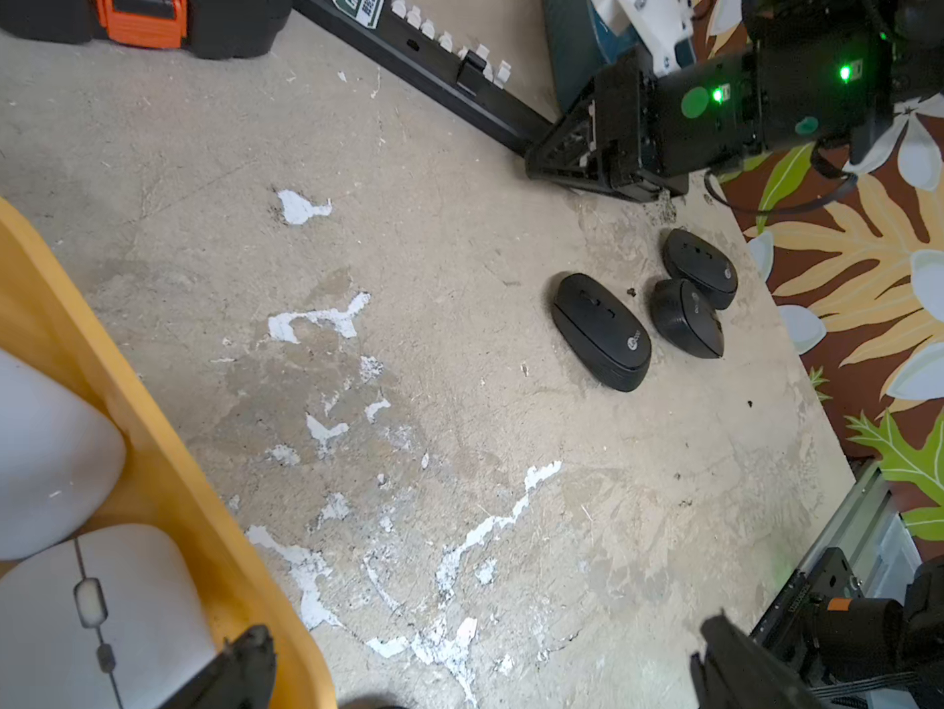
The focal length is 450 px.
Input: What is the remaining forward travel for the fingers to reach the black mice at (601, 328)?
Output: Roughly 0.259 metres.
Input: What is the remaining forward travel for the fingers to reach the white mice at (92, 621)?
Output: Roughly 0.040 metres.
Input: Could you tell me how far to the left or right the white mice at (92, 621) is from the fingers?
Output: 0.135 metres to the left, more or less.
Input: Relative to my fingertips, how far to the side is the black mice at (601, 328)?
Output: Maybe 0.078 metres to the right.
